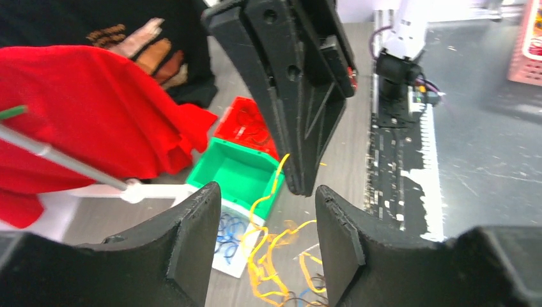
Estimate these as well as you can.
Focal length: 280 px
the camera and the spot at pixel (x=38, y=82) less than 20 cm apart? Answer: No
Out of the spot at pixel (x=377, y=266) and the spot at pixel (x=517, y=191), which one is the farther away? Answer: The spot at pixel (x=517, y=191)
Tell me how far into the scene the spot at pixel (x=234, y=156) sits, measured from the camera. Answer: About 64.7 cm
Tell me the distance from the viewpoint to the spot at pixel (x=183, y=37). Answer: About 67.7 cm
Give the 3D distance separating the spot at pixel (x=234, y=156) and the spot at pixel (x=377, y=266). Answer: About 59.6 cm
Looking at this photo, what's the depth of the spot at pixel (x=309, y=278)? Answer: About 52.5 cm
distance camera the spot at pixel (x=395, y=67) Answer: About 55.1 cm
